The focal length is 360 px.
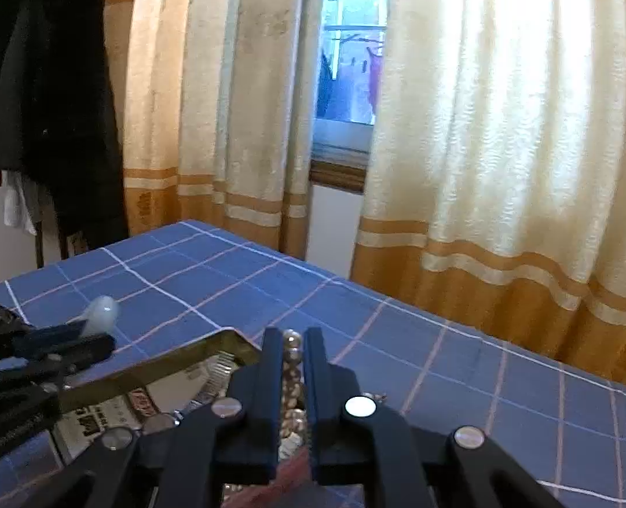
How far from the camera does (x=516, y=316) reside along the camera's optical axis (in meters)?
0.731

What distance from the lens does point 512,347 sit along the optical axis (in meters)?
0.398

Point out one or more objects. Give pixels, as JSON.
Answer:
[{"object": "bangle", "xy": [100, 313]}, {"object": "pearls", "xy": [292, 374]}]

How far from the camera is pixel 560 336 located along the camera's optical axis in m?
0.628

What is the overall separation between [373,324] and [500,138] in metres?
0.462

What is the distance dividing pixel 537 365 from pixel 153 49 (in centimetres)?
123.9

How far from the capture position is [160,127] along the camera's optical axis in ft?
3.278

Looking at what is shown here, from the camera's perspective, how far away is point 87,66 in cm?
75.3

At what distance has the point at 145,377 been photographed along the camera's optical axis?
0.888 feet

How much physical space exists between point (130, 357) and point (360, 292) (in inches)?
12.17

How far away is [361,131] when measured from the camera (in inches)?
35.92

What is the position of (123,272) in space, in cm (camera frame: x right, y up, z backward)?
(-27.4, -2.8, -46.3)

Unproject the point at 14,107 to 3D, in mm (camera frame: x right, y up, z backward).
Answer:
(-780, 388, -626)

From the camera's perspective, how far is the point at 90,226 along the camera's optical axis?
1.007 metres

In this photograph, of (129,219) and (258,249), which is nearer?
(258,249)

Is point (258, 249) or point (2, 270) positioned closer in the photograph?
point (258, 249)

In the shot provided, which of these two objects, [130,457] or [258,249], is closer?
[130,457]

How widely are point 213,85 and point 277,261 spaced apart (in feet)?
2.145
